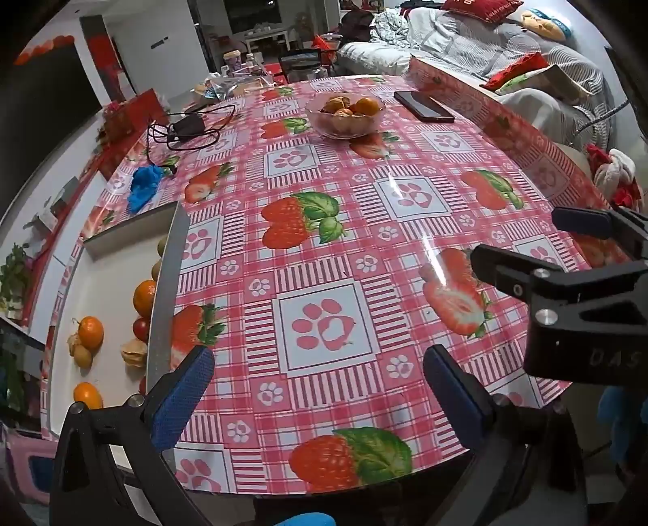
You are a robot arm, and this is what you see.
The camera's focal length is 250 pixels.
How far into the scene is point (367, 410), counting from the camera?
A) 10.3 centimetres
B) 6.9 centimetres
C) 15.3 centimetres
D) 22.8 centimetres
C)
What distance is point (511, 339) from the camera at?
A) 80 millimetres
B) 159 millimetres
B)
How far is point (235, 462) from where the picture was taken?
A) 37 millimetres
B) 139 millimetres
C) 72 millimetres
B)
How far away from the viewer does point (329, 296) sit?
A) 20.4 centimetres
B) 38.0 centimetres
A)
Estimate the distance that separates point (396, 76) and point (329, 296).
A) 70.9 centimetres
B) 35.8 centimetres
A)
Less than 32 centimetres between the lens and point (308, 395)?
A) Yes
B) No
A)
